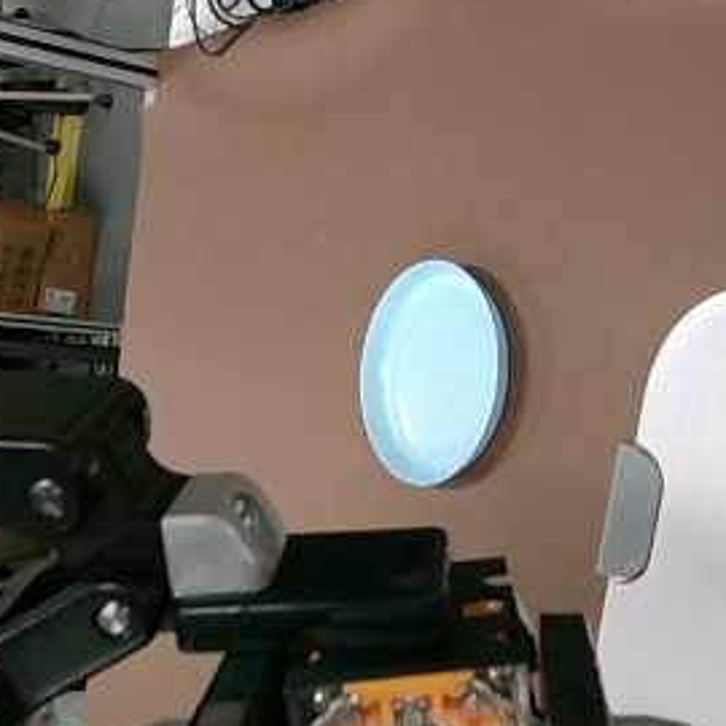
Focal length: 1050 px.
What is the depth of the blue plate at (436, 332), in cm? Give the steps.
Actual size ≈ 18.1 cm
Opposite edges: (434, 262), (434, 482)
Apparent size = 482 - 262 = 220 px
Depth = focal length × actual size / apparent size = 1050 × 18.1 / 220 = 86.4 cm
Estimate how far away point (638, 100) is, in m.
0.740
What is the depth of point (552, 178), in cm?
79.7
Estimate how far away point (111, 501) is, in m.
0.134
